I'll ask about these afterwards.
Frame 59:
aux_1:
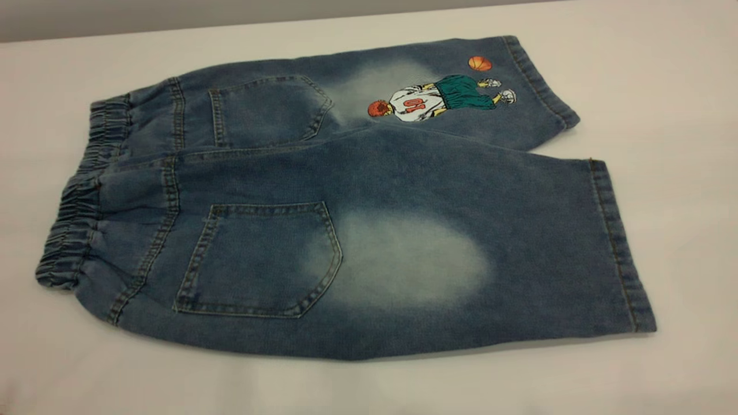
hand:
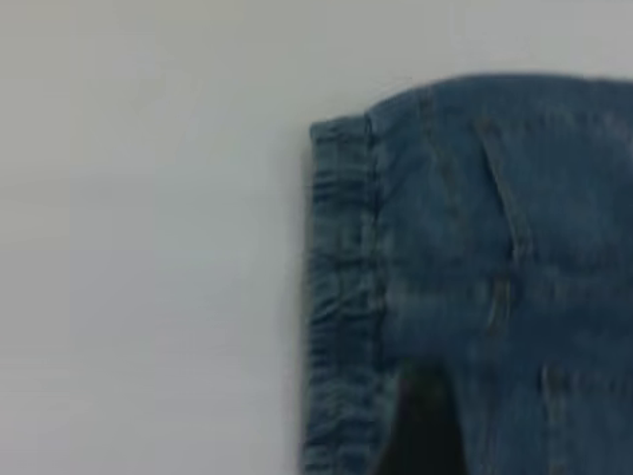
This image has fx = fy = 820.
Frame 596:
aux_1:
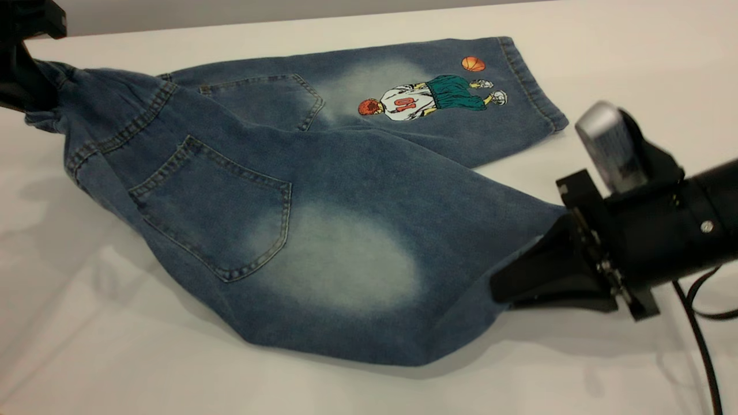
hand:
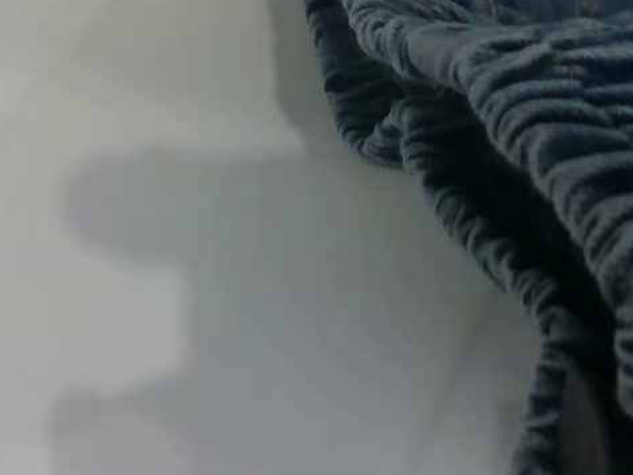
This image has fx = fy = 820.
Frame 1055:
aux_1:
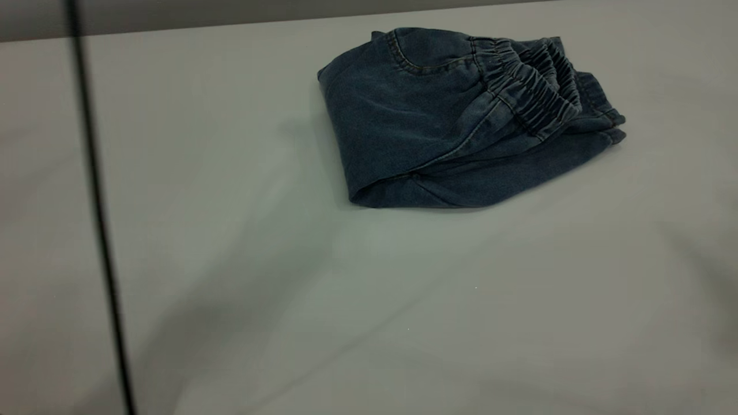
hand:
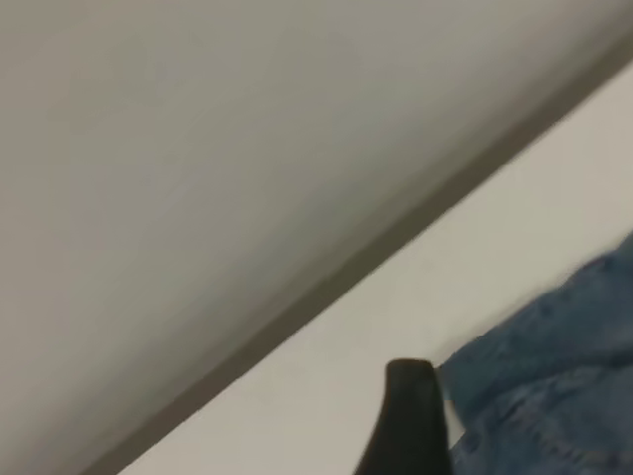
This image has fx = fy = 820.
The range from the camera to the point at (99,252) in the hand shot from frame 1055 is 54.3 cm.
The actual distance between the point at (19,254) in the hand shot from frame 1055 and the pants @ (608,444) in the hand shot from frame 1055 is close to 38.2 cm.
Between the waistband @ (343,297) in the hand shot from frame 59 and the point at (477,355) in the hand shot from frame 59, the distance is 8.8 cm.
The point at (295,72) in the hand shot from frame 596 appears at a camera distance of 24.3 cm.
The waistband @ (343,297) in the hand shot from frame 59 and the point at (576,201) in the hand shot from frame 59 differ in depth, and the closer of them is the waistband @ (343,297) in the hand shot from frame 59.
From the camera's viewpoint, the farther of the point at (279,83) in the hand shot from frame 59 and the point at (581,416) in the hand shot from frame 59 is the point at (279,83) in the hand shot from frame 59.
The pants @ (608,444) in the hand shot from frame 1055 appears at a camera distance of 51.3 cm.
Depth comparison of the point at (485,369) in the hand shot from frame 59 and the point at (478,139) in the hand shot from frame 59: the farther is the point at (478,139) in the hand shot from frame 59.
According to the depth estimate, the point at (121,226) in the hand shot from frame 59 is 51.2 cm from the camera.
